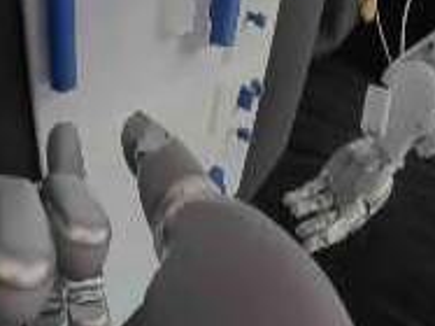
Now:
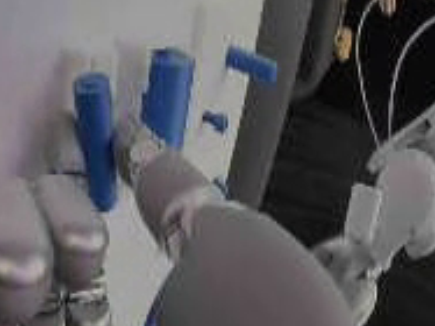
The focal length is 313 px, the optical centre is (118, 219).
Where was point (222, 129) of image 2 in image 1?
[262, 26]
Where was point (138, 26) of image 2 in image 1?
out of view
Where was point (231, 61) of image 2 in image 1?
out of view
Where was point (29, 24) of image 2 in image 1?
out of view
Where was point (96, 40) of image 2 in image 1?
out of view
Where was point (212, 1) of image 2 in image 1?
out of view
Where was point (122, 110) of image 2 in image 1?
out of view
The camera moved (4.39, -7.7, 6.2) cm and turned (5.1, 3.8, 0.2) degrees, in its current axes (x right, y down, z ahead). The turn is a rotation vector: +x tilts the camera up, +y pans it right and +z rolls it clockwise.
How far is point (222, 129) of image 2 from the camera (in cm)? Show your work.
Match in image 1: (262, 26)
Lens distortion: too large to triangulate
Depth by eye ≈ 22.9 cm
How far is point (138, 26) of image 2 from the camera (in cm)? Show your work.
Match in image 1: out of view, so can't triangulate
Depth by eye ≈ 14.5 cm
